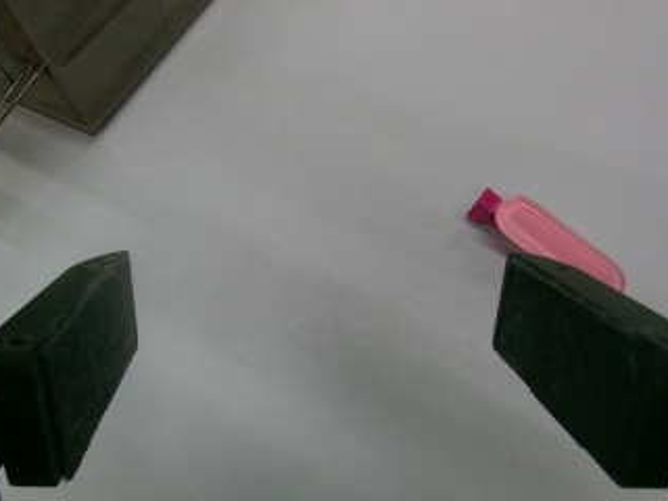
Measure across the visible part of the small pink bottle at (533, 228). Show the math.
Physical size ≈ 5.3 cm
Edge pixels: (478, 198), (625, 280)
Size in pixels = √((625 - 478)² + (280 - 198)²) = 168 px
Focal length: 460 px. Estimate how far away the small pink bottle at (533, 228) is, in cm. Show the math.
Depth = focal length × physical size / size in pixels = 460 × 5.3 / 168 = 14.5 cm
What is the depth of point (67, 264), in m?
0.169
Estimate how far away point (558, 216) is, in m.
0.161
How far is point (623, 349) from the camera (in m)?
0.065
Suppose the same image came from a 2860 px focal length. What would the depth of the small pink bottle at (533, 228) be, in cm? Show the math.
Depth = focal length × physical size / size in pixels = 2860 × 5.3 / 168 = 90.2 cm
